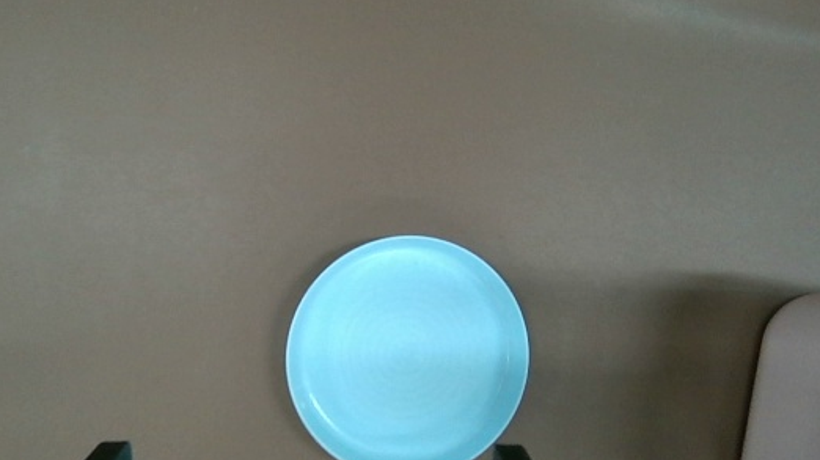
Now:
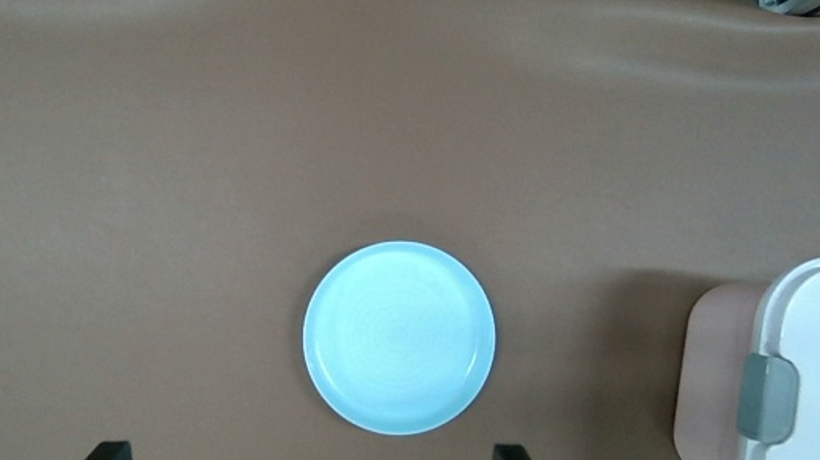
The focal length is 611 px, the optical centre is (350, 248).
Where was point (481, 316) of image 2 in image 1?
[511, 329]
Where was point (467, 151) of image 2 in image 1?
[497, 120]
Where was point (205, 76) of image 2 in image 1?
[161, 14]
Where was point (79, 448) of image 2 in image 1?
out of view
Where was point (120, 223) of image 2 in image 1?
[49, 206]
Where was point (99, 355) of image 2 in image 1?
[24, 375]
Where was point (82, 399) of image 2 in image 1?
[2, 431]
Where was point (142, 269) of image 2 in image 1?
[79, 265]
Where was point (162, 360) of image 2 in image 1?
[106, 381]
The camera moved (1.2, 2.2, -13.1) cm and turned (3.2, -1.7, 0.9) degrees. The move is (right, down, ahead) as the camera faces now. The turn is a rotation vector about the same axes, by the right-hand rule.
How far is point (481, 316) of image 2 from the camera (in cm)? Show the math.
Match in image 1: (511, 329)
Lens distortion: small
Corrected for the turn = (511, 329) rotated by (-3.2, 1.7, -0.9) degrees = (534, 362)
Disparity in x = 534 - 481 = 53 px
Pixels from centre = 534 - 350 = 184 px
Depth = (focal length * move right - pixels from centre * move ahead) / disparity = (611 * 1.2 - 184 * (-13.1)) / 53 = (733.2 - (-2410.4)) / 53 = 3143.6 / 53 = 59.3 cm
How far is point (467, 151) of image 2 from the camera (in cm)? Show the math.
Match in image 1: (497, 120)
Lens distortion: small
Corrected for the turn = (497, 120) rotated by (-3.2, 1.7, -0.9) degrees = (513, 152)
Disparity in x = 513 - 467 = 46 px
Pixels from centre = 513 - 350 = 163 px
Depth = (focal length * move right - pixels from centre * move ahead) / disparity = (611 * 1.2 - 163 * (-13.1)) / 46 = (733.2 - (-2135.3)) / 46 = 2868.5 / 46 = 62.4 cm
